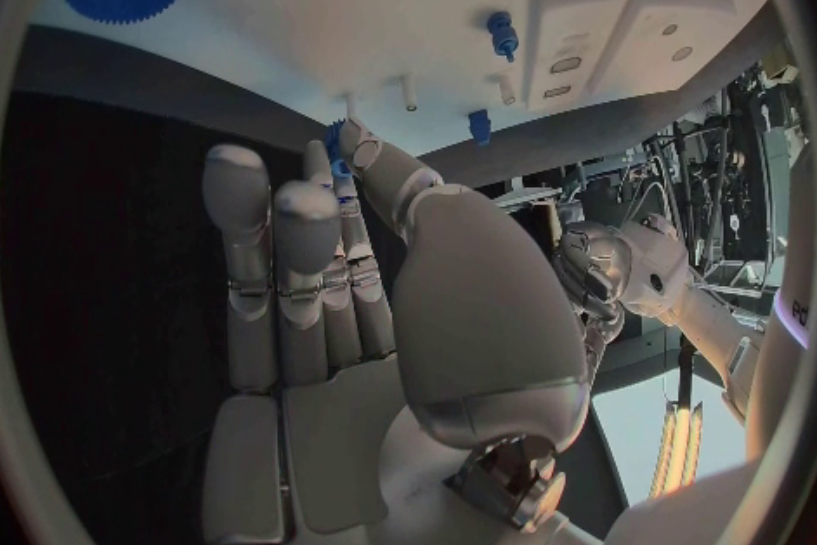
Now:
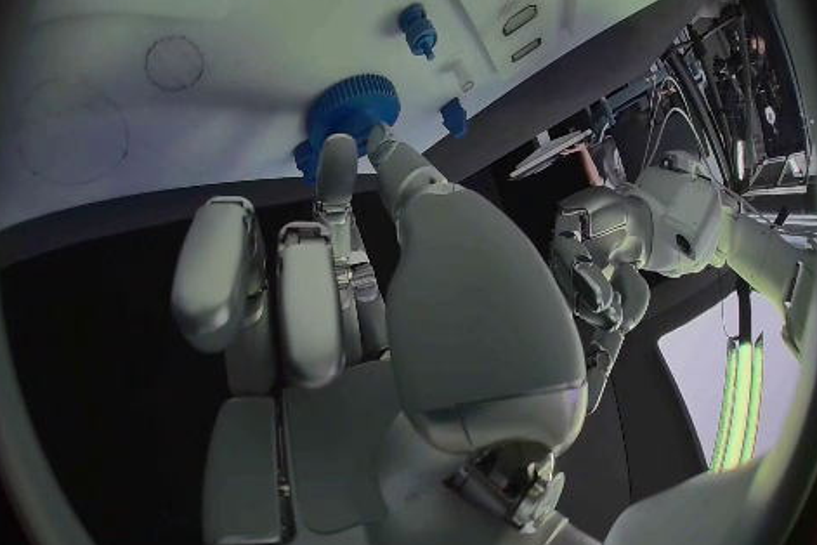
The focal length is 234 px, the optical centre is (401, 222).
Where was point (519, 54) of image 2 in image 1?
[550, 93]
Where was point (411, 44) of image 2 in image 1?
[497, 43]
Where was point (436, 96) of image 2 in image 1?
[472, 101]
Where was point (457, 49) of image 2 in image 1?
[509, 67]
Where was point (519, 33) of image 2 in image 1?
[559, 76]
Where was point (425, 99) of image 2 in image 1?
[463, 100]
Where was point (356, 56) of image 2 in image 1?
[442, 29]
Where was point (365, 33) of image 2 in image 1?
[460, 14]
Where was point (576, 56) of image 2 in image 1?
[584, 114]
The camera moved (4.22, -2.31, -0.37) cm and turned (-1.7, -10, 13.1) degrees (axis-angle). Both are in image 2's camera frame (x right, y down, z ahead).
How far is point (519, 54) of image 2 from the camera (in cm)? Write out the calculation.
Match in image 1: (550, 93)
Lens distortion: too large to triangulate
Estimated depth ≈ 13.9 cm
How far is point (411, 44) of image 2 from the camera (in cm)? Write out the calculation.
Match in image 1: (497, 43)
Lens distortion: too large to triangulate
Estimated depth ≈ 9.2 cm
